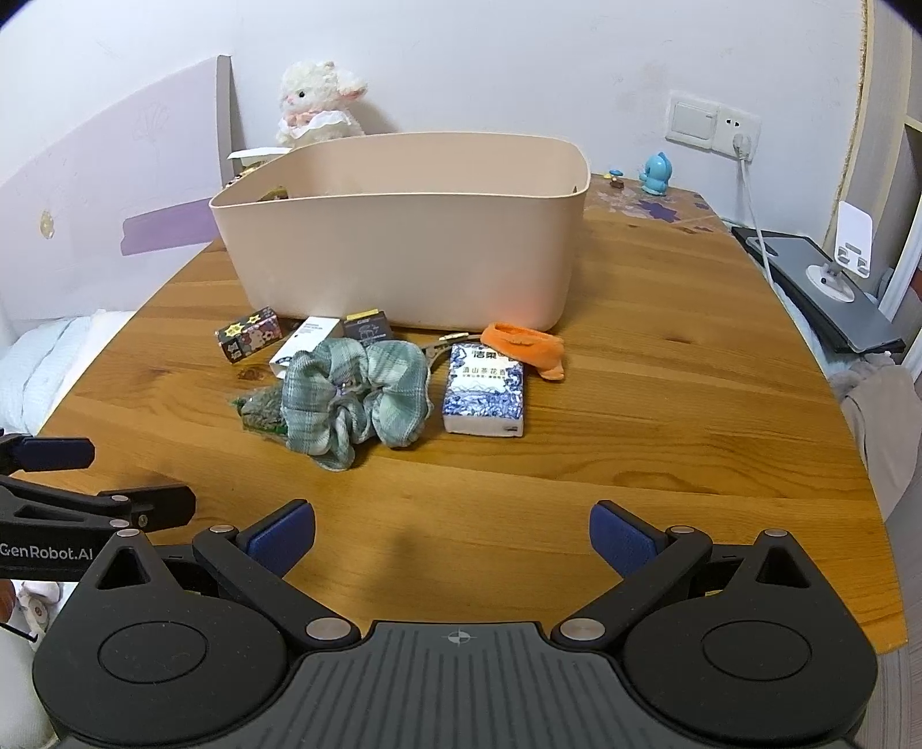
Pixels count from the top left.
(1) Is the blue-and-white tissue pack more likely than the beige bin near 439,230 to fit entirely within the robot hand?
Solution: yes
(2) Which word should go in the gap of 'in real life, the blue-and-white tissue pack is ___ than the beige bin near 439,230', smaller or bigger?
Solution: smaller
(3) If the gripper traveled in a straight line from the camera to each object, which trip would be shorter, the blue-and-white tissue pack or the white plush lamb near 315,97?
Solution: the blue-and-white tissue pack
(4) If the only one of the blue-and-white tissue pack and the white plush lamb left unmoved is the one nearest the lens, is the white plush lamb left unmoved?
Solution: no
(5) As the camera sees it, on which side, right or left, is the white plush lamb free to be touched without a sideways swipe also catching the blue-and-white tissue pack?
Solution: left
(6) If the aim is to nudge the blue-and-white tissue pack so it ends up further from the white plush lamb, should the gripper contact the blue-and-white tissue pack on its right or left side from the camera's perspective?
Solution: left
